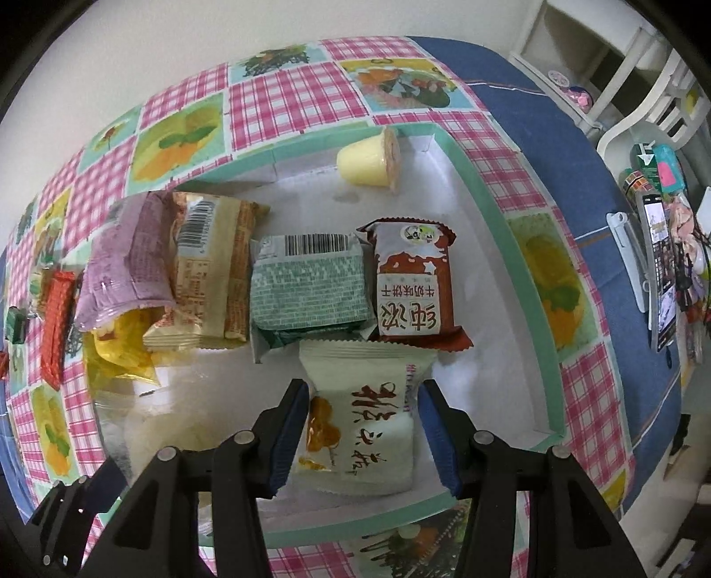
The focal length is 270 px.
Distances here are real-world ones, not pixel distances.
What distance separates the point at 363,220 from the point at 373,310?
6.9 centimetres

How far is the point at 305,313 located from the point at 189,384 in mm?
96

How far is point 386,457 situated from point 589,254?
0.24 m

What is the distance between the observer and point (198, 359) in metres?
0.15

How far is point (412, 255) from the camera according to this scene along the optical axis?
0.458ft

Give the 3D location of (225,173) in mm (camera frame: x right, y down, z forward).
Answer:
(-94, -98, 156)

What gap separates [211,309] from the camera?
124mm

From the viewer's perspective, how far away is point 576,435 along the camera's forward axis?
0.14 meters

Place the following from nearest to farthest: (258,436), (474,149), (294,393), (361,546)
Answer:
(258,436), (294,393), (361,546), (474,149)

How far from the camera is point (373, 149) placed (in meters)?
0.14

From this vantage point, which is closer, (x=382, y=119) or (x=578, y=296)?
(x=578, y=296)

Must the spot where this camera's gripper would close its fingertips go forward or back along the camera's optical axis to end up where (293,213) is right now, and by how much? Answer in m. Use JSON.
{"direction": "forward", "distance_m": 0.042}

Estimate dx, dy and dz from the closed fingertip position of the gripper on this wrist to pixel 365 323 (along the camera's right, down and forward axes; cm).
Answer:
(0.2, -3.2, 0.6)

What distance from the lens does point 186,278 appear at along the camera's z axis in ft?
0.38

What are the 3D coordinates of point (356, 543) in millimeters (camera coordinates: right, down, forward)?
(-2, 145, 127)

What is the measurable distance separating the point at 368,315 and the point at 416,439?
3.02 inches

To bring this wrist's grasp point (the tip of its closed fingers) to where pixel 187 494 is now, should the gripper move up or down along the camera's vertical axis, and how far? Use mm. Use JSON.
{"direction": "down", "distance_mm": 18}

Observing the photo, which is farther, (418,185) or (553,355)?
(418,185)

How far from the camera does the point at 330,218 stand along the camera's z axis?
17.1cm

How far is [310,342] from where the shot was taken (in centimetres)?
12.8

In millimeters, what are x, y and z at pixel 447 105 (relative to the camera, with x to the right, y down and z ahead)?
(87, -208, 205)

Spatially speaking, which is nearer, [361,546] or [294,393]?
[294,393]

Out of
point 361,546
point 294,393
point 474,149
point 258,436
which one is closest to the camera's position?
point 258,436

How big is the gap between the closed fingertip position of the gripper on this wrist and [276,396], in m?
0.05

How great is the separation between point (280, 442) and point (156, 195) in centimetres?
15.6

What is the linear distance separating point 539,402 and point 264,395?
0.17 meters

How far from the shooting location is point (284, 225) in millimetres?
170
